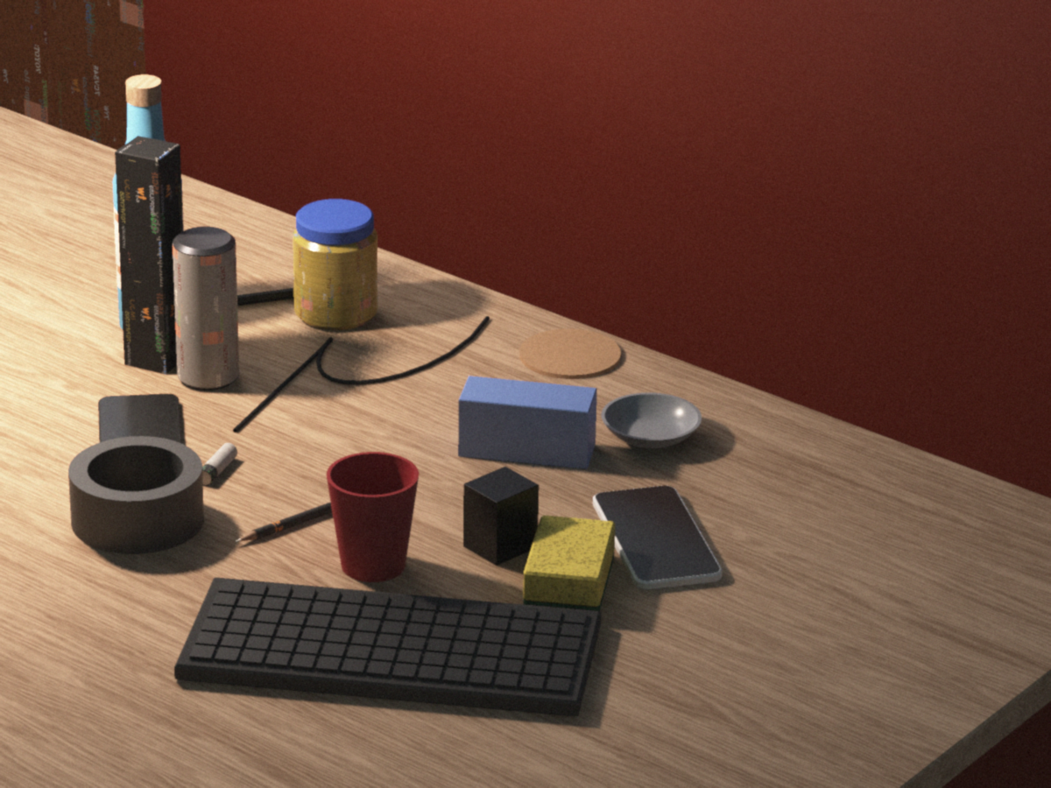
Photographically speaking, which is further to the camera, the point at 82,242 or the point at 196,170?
the point at 196,170

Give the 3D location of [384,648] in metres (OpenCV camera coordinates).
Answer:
(-0.104, 0.189, 2.579)

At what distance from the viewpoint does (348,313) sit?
10.054 feet

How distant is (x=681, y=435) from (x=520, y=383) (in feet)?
0.459

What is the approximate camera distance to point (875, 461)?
287.8 cm

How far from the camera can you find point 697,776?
2.466m

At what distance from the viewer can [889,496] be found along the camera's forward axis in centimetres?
282.6

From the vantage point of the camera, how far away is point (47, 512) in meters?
2.784

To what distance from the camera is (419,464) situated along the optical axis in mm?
2863

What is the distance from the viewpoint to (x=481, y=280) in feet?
11.581

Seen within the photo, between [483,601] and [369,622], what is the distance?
9.3cm

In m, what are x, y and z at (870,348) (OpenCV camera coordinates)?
(0.321, -0.043, 3.234)

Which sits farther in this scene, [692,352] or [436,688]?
[692,352]

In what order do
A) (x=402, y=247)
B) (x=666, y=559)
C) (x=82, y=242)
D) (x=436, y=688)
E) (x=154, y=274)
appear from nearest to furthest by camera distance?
(x=436, y=688)
(x=666, y=559)
(x=154, y=274)
(x=82, y=242)
(x=402, y=247)

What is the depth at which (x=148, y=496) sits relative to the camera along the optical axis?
8.900 feet

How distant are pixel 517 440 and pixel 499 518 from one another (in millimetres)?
167

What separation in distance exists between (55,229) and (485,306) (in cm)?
43.1
